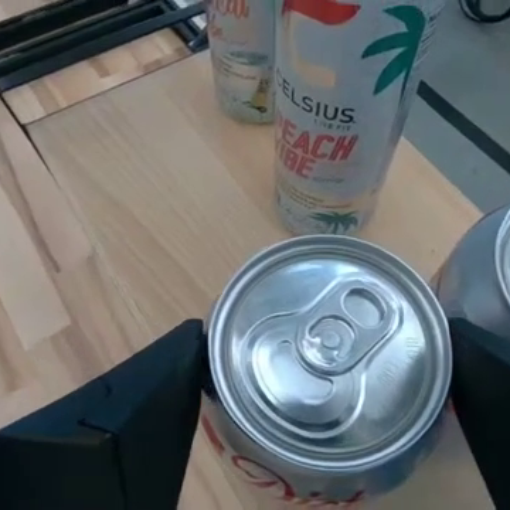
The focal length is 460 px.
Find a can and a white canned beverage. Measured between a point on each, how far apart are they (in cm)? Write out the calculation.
Can: at (326, 394), depth ≈ 9.3 cm
White canned beverage: at (352, 47), depth ≈ 14.3 cm
Gap across the image ≈ 9.4 cm
Depth gap = 14.3 - 9.3 = 5.0 cm
Straight-line distance = √(gap across the image² + depth gap²) = √(9.4² + 5.0²) = 10.6 cm
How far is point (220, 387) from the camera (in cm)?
9.3
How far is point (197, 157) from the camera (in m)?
0.283
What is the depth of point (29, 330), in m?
0.380
